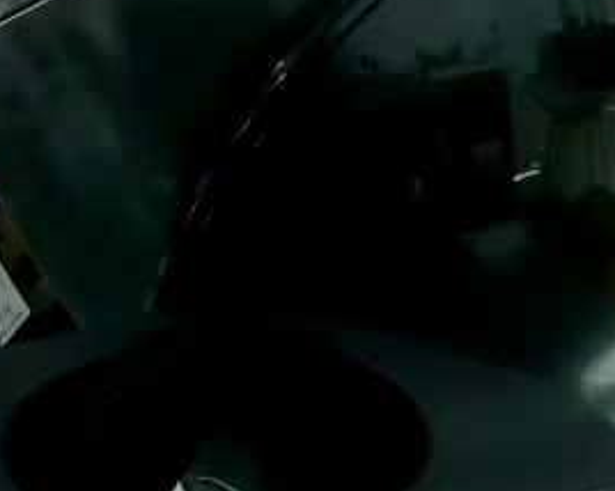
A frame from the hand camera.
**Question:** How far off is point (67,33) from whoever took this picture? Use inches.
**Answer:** 3.6 inches.

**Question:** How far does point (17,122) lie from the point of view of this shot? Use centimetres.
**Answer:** Depth: 10.9 centimetres.

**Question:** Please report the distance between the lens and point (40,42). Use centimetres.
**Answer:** About 9.0 centimetres.

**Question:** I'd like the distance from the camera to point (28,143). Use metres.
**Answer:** Close to 0.116 metres.

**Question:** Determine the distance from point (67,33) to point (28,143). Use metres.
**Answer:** Looks like 0.056 metres.

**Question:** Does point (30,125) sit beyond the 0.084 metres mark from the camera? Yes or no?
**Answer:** yes

